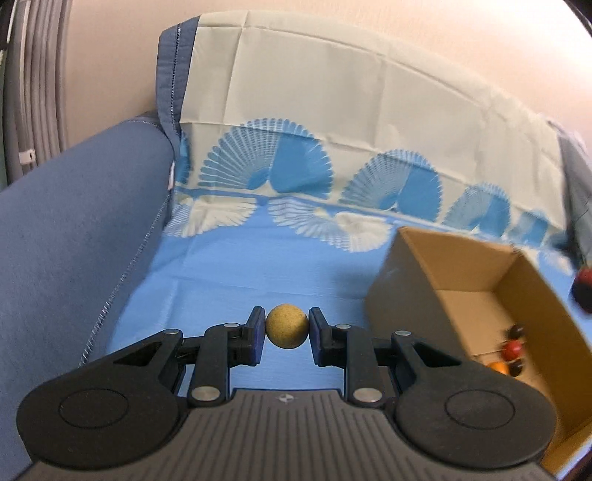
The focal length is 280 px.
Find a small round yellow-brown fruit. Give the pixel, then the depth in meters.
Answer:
(287, 326), 0.134 meters

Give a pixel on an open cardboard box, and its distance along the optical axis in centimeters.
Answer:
(459, 274), 39.7 centimeters

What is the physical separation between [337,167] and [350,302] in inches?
11.67

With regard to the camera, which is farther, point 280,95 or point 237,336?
point 280,95

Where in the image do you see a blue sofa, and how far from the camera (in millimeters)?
[67, 222], 210 millimeters

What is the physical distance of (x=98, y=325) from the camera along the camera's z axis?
24.2cm

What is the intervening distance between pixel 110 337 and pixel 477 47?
1124mm

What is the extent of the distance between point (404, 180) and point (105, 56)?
88.6 centimetres

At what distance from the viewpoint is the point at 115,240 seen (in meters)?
0.29

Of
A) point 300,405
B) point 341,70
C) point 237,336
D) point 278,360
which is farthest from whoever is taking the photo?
point 341,70

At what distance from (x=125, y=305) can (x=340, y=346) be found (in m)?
0.33

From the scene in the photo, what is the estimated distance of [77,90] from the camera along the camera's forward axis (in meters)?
0.55

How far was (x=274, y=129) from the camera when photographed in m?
0.51

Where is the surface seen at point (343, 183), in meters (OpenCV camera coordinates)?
(0.116, -0.136, 0.574)

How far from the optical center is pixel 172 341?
0.284 ft

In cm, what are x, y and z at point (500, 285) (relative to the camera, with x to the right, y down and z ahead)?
(39.5, 7.1, 40.1)

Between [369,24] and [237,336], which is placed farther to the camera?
[369,24]

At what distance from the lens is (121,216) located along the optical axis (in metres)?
0.30

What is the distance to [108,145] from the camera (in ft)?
1.14

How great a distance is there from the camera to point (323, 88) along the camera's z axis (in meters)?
0.49
